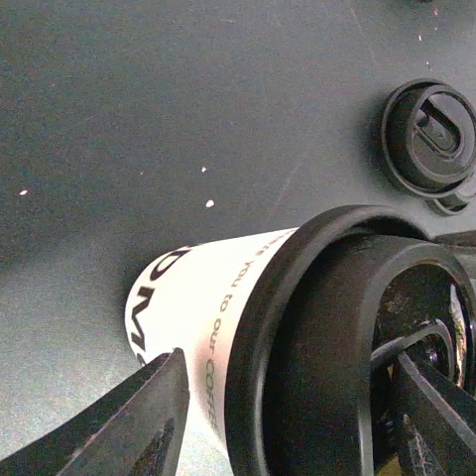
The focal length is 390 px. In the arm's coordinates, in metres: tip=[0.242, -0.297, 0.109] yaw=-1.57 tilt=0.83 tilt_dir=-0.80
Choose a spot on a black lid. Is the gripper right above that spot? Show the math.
Black lid: at (431, 134)
Where the gripper would land: (289, 375)
Error right in the image ≈ 0.187 m
Error up in the image ≈ 0.127 m
Image right, in the arm's axes = (cos(yaw), sin(yaw)) = (cos(-1.57), sin(-1.57)) = (0.001, -1.000)
Image up, in the arm's axes = (-sin(yaw), cos(yaw)) = (1.000, 0.001)
Move = error right × image right + error up × image up = 0.187 × (0.001, -1.000) + 0.127 × (1.000, 0.001) = (0.127, -0.187) m
New position = tip + move = (0.242, -0.297) + (0.127, -0.187) = (0.369, -0.484) m
Distance to move = √(0.127² + (-0.187)²) = 0.226 m
Lined up (within 0.02 m)? 0.226 ≥ 0.02, so no
